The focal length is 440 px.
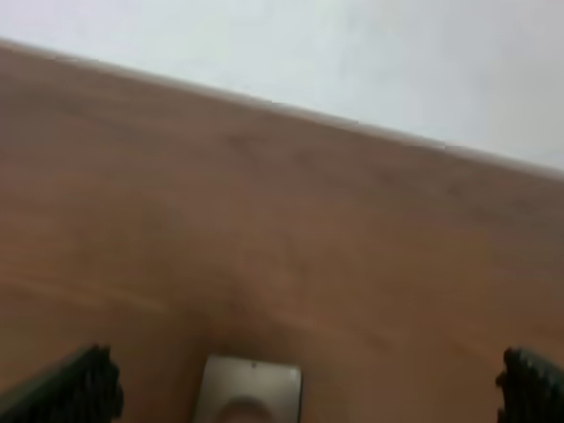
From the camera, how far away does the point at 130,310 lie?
1.167 feet

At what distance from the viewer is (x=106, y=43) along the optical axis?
552 mm

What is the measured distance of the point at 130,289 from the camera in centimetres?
36.8

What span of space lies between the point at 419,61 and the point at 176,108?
1.009ft

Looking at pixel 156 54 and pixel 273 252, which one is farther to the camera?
pixel 156 54

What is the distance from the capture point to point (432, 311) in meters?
0.416

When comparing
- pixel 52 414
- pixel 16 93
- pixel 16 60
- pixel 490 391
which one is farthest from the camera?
pixel 16 60

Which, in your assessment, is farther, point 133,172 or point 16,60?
point 16,60

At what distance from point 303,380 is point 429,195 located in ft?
1.002

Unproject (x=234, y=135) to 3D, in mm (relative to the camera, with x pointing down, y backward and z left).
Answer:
(-91, -535, 56)

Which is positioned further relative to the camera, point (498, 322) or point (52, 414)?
point (498, 322)

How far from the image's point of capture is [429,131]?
24.15 inches

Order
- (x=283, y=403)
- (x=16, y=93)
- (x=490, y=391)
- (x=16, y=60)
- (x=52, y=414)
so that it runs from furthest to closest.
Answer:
(x=16, y=60) → (x=16, y=93) → (x=490, y=391) → (x=283, y=403) → (x=52, y=414)

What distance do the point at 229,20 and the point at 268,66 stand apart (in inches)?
2.80

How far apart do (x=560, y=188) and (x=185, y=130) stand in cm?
54.6

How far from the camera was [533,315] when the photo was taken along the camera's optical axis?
44.2 centimetres

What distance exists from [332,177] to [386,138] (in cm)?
13.8

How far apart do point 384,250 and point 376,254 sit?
12 millimetres

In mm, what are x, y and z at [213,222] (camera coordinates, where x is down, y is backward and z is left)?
(11, -434, 66)

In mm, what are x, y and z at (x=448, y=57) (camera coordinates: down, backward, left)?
(-193, -536, -209)

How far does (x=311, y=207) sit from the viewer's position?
479mm

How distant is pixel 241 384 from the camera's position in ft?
1.070

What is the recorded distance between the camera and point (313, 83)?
0.572 m
